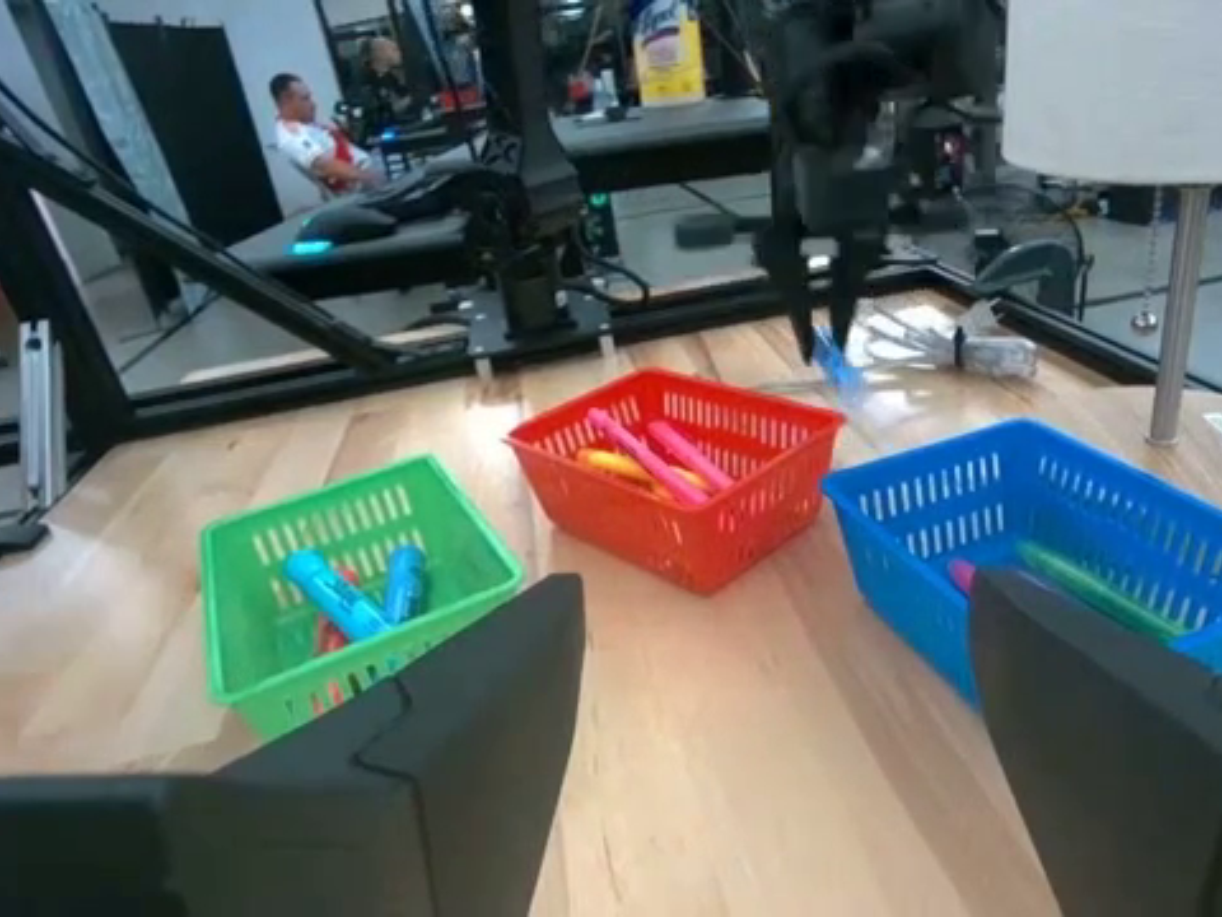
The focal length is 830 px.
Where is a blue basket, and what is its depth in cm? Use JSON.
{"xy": [1006, 485], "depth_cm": 38.7}
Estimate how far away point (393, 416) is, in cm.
65.7
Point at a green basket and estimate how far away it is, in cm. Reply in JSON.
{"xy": [400, 505], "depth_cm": 42.9}
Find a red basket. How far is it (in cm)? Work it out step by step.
Pixel: (757, 434)
Opposite edges: (510, 438), (814, 514)
Span in the image = √((814 − 510)² + (514 − 438)²) = 313 px
Actual span ≈ 16.9 cm
Distance = focal length × actual span / span in the image = 830 × 16.9 / 313 = 44.8 cm
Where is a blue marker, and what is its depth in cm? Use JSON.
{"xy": [344, 602], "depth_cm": 35.7}
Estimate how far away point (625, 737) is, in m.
0.316
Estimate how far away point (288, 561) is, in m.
0.384
